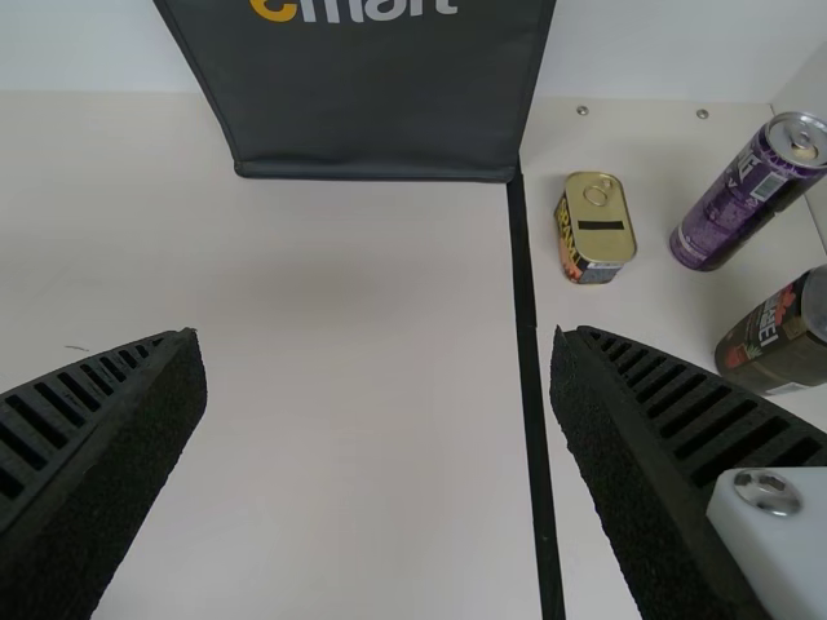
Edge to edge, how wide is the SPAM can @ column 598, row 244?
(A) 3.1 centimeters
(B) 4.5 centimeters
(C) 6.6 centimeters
C
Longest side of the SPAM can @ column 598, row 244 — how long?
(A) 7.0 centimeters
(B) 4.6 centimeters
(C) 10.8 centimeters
C
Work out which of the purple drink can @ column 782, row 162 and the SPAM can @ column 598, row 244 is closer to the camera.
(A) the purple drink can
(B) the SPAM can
A
